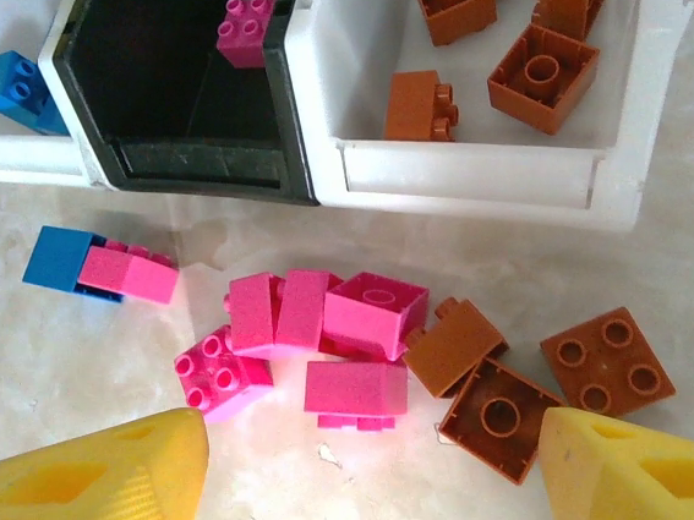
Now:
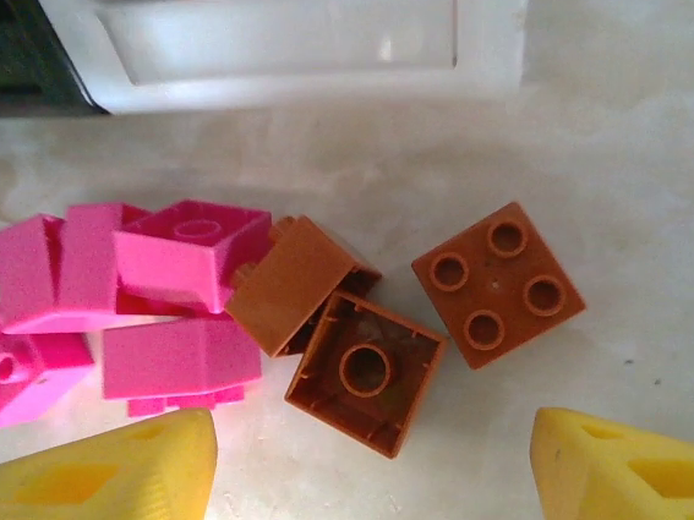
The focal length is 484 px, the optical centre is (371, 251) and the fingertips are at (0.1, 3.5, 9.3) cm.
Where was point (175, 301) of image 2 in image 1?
[360, 347]
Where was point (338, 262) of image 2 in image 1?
[491, 335]
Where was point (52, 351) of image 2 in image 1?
[251, 371]
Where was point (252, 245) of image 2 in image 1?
[418, 313]
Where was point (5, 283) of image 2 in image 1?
[236, 317]
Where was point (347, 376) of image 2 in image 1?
[485, 419]
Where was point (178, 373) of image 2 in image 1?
[362, 400]
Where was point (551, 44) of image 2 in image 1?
[656, 187]
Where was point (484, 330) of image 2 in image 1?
[595, 400]
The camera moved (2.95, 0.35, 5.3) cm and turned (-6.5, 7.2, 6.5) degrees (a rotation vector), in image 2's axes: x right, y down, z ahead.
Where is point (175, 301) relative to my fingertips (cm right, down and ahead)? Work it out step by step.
Same point in image 1: (360, 347)
Lens distortion: small
Without the rotation = (360, 347) rotated by (6.5, -7.2, -6.5) degrees = (307, 296)
Shift in x = 307 − 175 = 132 px
Pixels from centre = 307 − 371 = -64 px
Depth = (focal length × move right − pixels from centre × move ahead) ÷ shift = (484 × 2.95 − (-64) × 5.3) ÷ 132 = (1427.8 − (-339.2)) ÷ 132 = 1767 ÷ 132 = 13.4 cm
Right of the camera = (x − centre x) × depth ÷ focal length = (175 − 371) × 13.4 ÷ 484 = -5.4 cm
Down from the camera = (y − centre y) × depth ÷ focal length = (301 − 251) × 13.4 ÷ 484 = 1.4 cm
From the fingertips = (right, down, depth) − fingertips = (-5.4, 1.4, 13.4) − (0.1, 3.5, 9.3) = (-5.5, -2.1, 4.1) cm
Would closing now pinch that exact spot? no
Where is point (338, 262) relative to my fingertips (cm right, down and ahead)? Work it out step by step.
Same point in image 1: (491, 335)
Lens distortion: small
Without the rotation = (491, 335) rotated by (6.5, -7.2, -6.5) degrees = (432, 268)
Shift in x = 432 − 338 = 94 px
Pixels from centre = 432 − 371 = 61 px
Depth = (focal length × move right − pixels from centre × move ahead) ÷ shift = (484 × 2.95 − 61 × 5.3) ÷ 94 = (1427.8 − 323.3) ÷ 94 = 1104.5 ÷ 94 = 11.8 cm
Right of the camera = (x − centre x) × depth ÷ focal length = (338 − 371) × 11.8 ÷ 484 = -0.8 cm
Down from the camera = (y − centre y) × depth ÷ focal length = (262 − 251) × 11.8 ÷ 484 = 0.3 cm
From the fingertips = (right, down, depth) − fingertips = (-0.8, 0.3, 11.8) − (0.1, 3.5, 9.3) = (-0.9, -3.2, 2.5) cm
Would closing now pinch that exact spot? no
